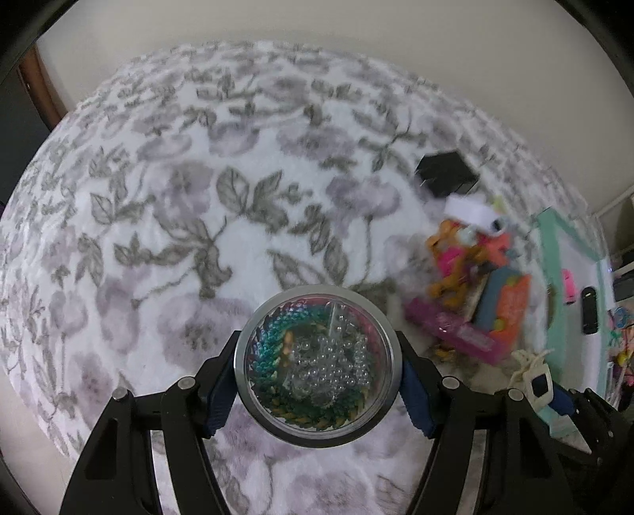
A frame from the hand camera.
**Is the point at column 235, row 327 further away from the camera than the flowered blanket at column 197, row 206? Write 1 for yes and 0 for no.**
0

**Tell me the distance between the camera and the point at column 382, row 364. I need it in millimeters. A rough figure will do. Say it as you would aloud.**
Ninety-five millimetres.

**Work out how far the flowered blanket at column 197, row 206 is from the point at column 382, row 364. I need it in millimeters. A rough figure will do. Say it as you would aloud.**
One hundred seventy-six millimetres.

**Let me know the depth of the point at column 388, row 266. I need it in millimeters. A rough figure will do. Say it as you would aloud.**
One hundred eighty-one millimetres.

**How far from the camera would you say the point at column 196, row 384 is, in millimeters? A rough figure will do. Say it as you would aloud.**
Seventy-one millimetres.

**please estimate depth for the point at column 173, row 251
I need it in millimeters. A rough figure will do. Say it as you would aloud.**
One hundred sixty-four millimetres.

